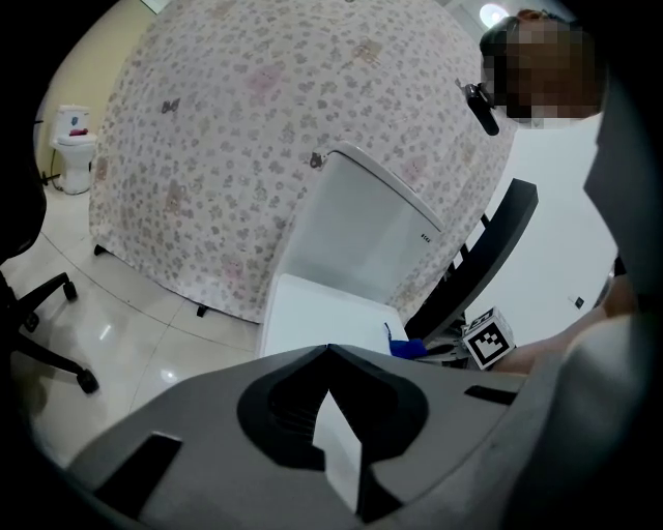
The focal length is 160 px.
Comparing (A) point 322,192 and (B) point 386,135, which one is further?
(B) point 386,135

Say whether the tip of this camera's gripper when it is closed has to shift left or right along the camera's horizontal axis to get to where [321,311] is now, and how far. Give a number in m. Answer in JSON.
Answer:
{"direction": "left", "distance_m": 0.028}

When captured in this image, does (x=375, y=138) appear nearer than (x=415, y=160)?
Yes

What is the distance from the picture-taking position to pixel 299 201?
48.2cm

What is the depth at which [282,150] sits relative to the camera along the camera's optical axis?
0.40m

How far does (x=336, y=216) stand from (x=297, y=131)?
0.33 m

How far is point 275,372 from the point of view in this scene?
0.06 metres

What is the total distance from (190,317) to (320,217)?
2.069 feet

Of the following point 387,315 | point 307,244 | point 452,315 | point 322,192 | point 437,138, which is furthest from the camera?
point 452,315

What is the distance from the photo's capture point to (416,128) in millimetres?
419

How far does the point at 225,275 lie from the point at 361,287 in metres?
0.53

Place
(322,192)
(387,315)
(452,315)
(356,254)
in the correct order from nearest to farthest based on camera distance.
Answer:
(322,192), (356,254), (387,315), (452,315)

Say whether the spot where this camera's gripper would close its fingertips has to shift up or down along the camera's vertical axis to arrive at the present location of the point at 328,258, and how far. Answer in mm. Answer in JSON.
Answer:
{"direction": "up", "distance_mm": 66}

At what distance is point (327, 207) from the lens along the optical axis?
0.961 feet

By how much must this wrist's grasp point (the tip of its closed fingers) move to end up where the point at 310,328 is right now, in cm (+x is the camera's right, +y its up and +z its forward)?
(-4.4, -5.6, 13.9)

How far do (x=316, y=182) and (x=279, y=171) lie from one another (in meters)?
0.23

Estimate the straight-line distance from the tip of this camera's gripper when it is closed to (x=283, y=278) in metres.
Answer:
0.21

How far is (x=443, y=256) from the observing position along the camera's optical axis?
0.76m

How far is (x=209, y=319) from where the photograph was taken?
51.4cm

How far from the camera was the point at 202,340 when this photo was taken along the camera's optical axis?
0.44 m

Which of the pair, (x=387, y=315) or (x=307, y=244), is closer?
(x=307, y=244)

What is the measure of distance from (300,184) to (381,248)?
31.8cm

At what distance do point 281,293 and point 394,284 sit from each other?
328 mm

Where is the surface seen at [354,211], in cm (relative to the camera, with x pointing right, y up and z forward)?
(4.6, 10.5, 30.6)

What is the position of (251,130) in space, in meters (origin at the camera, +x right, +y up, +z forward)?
(-0.241, 0.397, 0.352)

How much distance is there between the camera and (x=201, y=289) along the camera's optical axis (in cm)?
53.4

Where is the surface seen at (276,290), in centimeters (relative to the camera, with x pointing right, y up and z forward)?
(-10.2, -4.9, 27.3)
